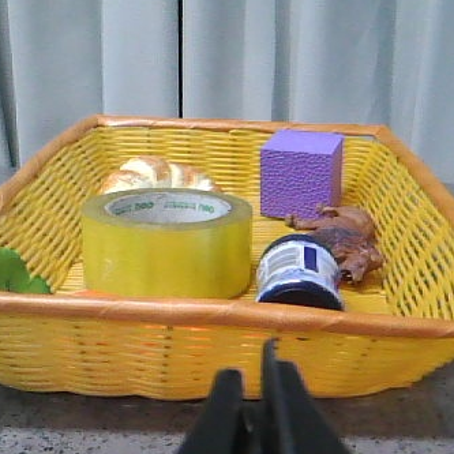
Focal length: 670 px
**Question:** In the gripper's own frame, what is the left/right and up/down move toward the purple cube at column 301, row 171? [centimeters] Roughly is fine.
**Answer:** The alignment correction needed for the purple cube at column 301, row 171 in the gripper frame is 4 cm right and 7 cm down.

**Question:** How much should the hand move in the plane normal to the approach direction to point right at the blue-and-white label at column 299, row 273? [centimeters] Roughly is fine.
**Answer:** It's 2 cm right and 7 cm down.

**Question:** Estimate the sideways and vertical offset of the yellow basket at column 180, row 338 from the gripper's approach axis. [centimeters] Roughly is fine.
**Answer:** The gripper should go 3 cm left and 7 cm down.

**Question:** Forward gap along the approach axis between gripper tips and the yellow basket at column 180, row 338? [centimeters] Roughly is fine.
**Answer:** 15 cm.

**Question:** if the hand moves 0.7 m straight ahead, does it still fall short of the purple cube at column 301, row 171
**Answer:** no

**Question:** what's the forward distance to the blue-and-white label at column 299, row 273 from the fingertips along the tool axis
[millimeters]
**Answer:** 213 mm or so.

